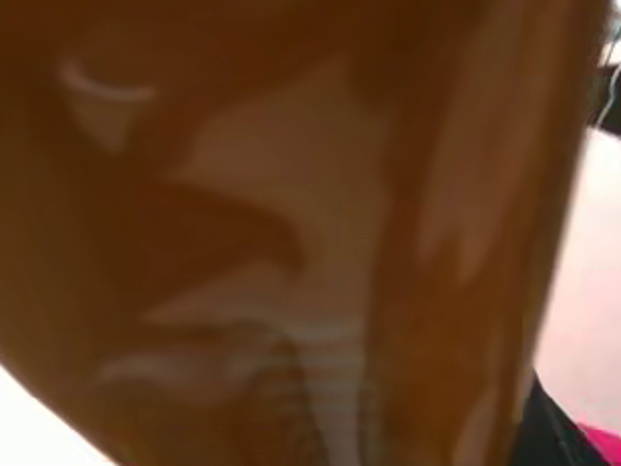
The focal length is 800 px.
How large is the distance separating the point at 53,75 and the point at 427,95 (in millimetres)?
24

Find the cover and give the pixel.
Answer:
(366,424)

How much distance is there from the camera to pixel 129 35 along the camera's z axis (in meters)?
0.05

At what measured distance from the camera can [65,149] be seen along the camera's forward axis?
0.05 metres

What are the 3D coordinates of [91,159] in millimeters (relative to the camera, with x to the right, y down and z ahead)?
(-14, -5, 52)

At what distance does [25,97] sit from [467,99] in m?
0.03

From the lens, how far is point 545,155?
2.30 inches

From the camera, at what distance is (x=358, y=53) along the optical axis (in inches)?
2.02

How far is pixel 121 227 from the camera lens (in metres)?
0.06

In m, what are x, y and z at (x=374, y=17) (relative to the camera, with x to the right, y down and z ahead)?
(0.004, -0.013, 0.050)

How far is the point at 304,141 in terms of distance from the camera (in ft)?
0.18

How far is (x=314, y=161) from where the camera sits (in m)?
0.05

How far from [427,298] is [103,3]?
3.1cm

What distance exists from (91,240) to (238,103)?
0.046 feet

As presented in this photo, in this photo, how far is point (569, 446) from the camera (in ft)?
0.24
